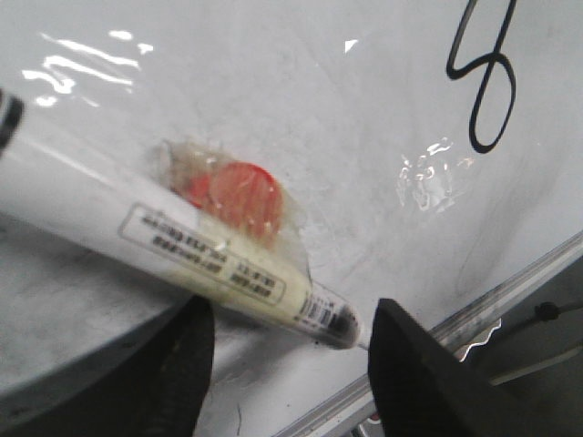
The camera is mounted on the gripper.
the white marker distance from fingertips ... 68mm
